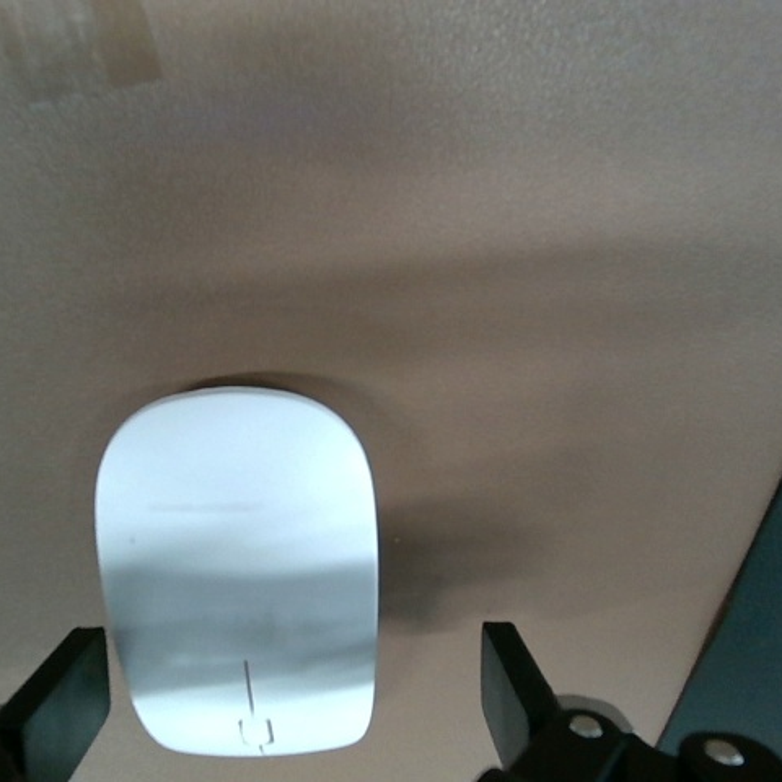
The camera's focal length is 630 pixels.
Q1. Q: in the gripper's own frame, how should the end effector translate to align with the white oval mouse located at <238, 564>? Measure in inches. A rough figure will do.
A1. Just 0 inches to the left and 1 inch up.

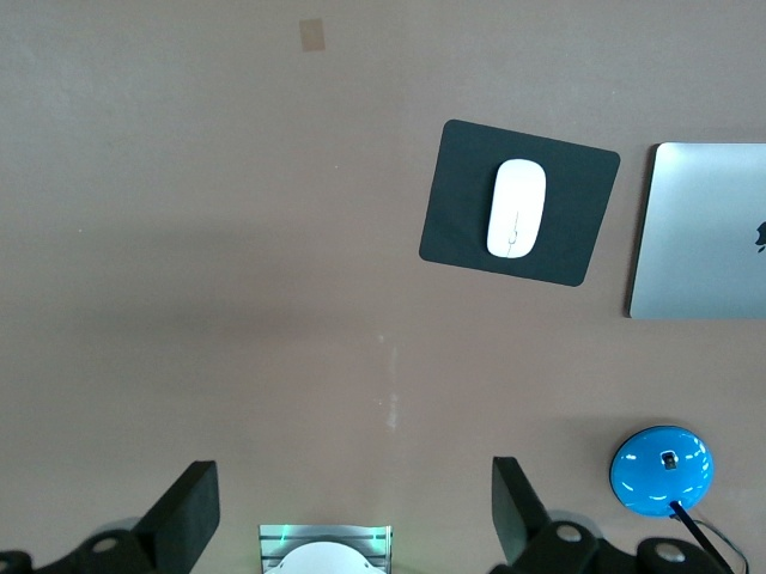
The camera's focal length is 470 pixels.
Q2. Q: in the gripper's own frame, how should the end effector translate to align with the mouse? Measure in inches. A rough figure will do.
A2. Just 6 inches to the right and 5 inches up.

